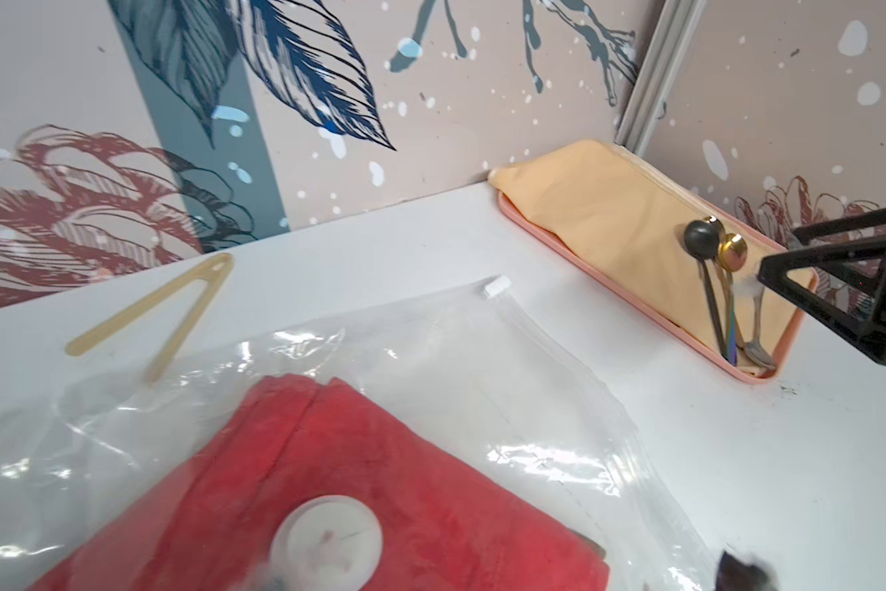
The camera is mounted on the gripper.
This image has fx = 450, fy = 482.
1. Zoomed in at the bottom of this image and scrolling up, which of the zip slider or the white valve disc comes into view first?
the white valve disc
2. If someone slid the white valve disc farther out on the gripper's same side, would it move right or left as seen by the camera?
left
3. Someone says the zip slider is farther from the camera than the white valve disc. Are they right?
yes
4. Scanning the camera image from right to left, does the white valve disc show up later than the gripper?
yes
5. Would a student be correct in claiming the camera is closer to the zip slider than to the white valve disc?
no
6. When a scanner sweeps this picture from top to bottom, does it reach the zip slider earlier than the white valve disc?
yes
